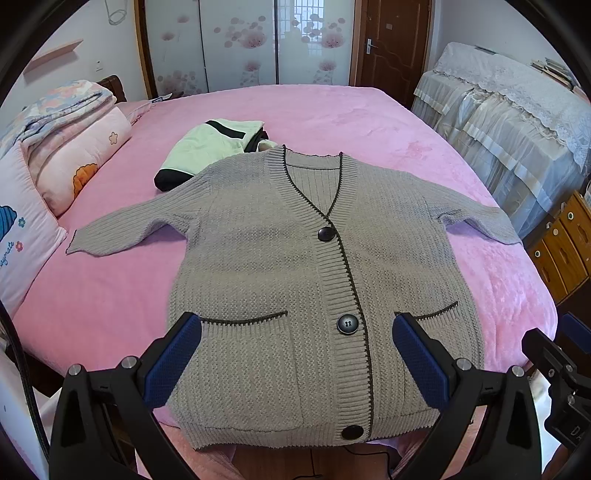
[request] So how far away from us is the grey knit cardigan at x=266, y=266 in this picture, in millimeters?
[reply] 358
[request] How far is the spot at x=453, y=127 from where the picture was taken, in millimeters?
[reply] 1048
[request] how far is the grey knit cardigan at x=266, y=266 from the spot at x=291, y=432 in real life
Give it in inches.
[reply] 9.9
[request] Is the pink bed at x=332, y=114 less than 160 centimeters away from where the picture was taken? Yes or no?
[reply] yes
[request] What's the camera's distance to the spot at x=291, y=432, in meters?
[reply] 0.223
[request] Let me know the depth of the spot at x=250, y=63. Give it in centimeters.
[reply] 155.6
